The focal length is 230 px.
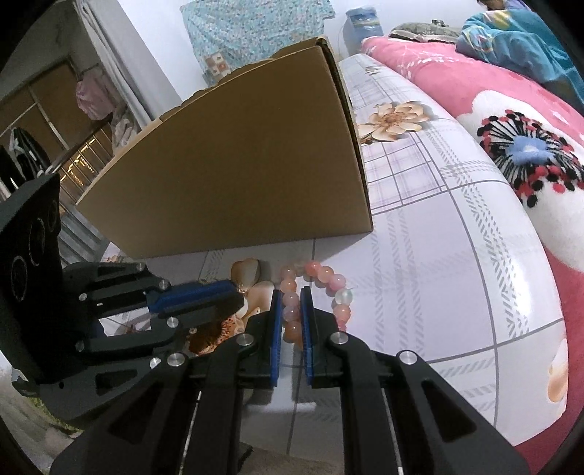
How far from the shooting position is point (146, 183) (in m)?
0.126

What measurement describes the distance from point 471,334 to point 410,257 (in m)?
0.057

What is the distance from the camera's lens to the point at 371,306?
0.112m

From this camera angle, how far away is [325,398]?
92 mm

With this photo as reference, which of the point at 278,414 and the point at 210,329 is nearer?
the point at 278,414

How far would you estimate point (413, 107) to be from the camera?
18.7 cm

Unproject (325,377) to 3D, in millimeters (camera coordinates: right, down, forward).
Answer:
(13, 47, 67)

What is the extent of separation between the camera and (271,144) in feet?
0.318

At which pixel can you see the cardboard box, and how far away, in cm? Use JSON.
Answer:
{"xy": [237, 182], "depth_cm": 12.0}

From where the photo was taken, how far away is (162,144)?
0.099m

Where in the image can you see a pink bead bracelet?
(323, 273)

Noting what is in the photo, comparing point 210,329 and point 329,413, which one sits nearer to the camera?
point 329,413

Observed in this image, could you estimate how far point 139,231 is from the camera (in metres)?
0.184

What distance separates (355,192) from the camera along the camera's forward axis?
115 millimetres

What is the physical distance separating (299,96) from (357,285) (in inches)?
4.02

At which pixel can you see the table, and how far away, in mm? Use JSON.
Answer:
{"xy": [438, 238], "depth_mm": 110}

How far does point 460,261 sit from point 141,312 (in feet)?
0.888

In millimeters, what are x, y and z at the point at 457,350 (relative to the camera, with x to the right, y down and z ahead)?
(78, 50, 73)

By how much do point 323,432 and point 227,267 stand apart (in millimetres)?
137

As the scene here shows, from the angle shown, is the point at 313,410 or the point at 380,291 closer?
the point at 313,410
